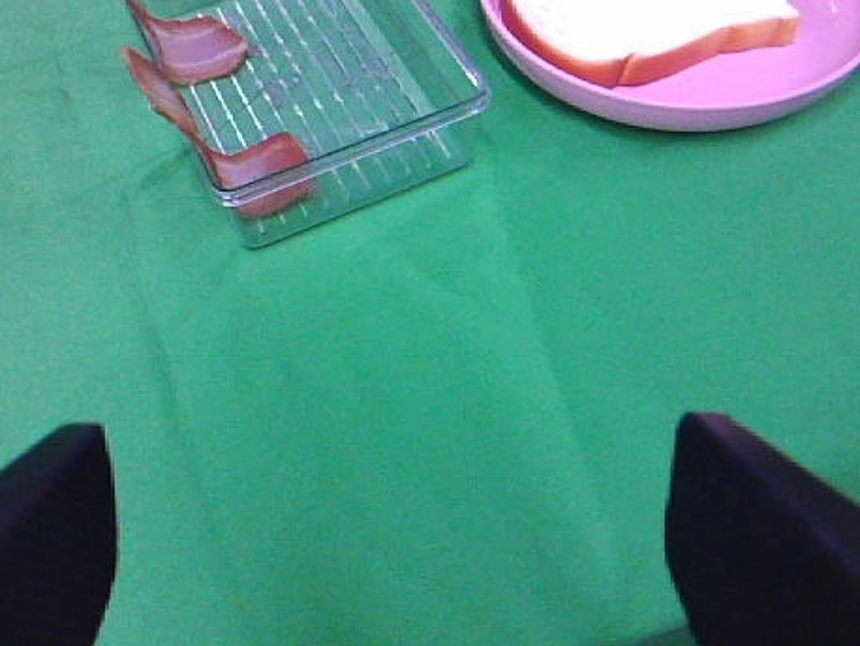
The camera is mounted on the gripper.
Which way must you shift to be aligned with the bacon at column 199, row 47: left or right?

left

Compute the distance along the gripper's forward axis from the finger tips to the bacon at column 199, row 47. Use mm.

~404 millimeters

